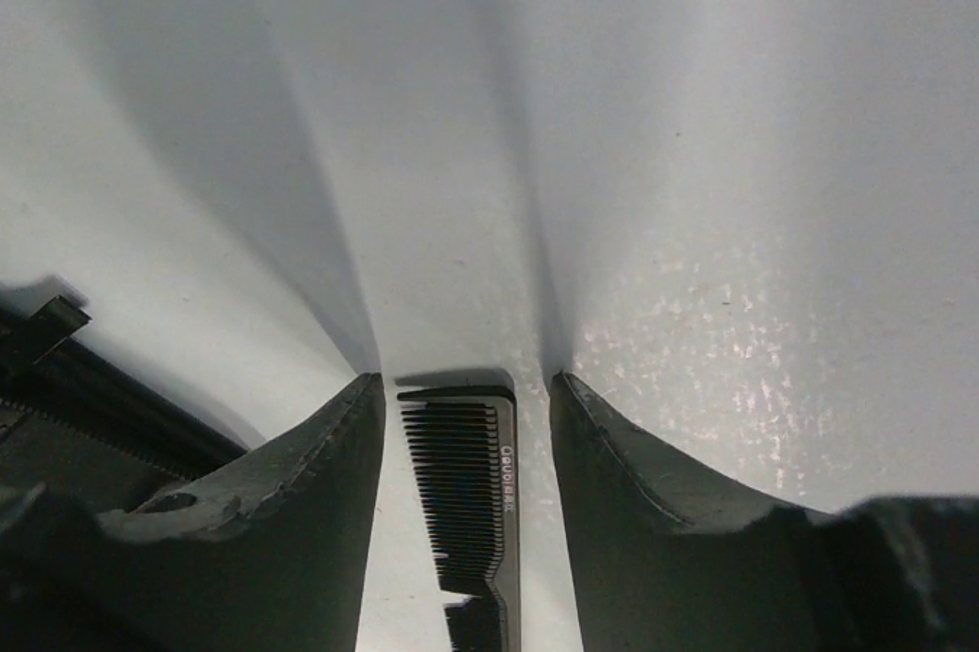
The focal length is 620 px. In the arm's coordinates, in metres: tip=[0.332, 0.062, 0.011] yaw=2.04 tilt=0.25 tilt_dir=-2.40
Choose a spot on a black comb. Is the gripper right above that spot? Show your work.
Black comb: at (457, 419)
Going straight down, the gripper lands at: (466, 382)
Offset right in the image ~ -0.002 m
Offset up in the image ~ -0.013 m
Image right, in the arm's axes = (cos(yaw), sin(yaw)) = (cos(2.04), sin(2.04)) = (-0.452, 0.892)
Image up, in the arm's axes = (-sin(yaw), cos(yaw)) = (-0.892, -0.452)
Move = offset right * image right + offset up * image up = -0.002 * (-0.452, 0.892) + (-0.013) * (-0.892, -0.452) = (0.013, 0.004) m
Goal = tip + move = (0.332, 0.062) + (0.013, 0.004) = (0.345, 0.066) m
Length of the move = sqrt(0.013**2 + 0.004**2) = 0.014 m
Lined up (within 0.02 m)? 0.014 < 0.02, so yes
